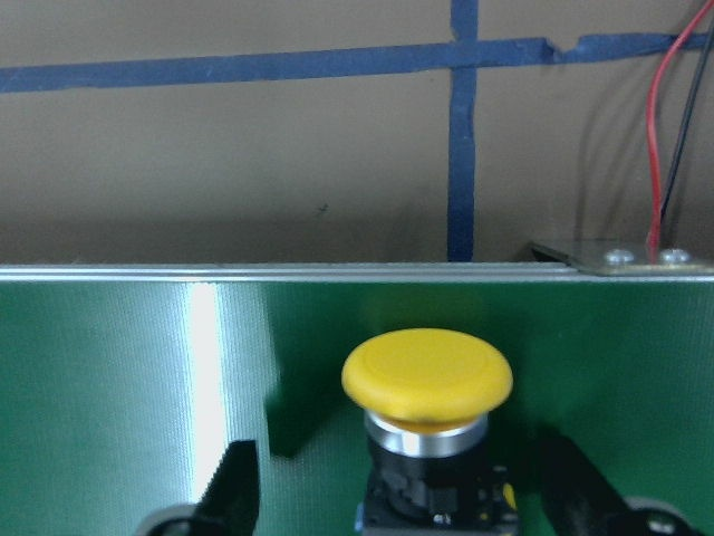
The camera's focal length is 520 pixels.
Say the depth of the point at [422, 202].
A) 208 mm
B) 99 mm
A) 208 mm
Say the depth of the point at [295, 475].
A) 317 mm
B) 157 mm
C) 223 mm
B) 157 mm
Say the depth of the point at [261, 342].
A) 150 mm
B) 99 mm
A) 150 mm
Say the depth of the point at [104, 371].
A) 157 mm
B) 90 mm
A) 157 mm
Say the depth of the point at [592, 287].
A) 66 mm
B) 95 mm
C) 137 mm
C) 137 mm
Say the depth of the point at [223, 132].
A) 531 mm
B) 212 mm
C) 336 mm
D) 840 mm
B) 212 mm
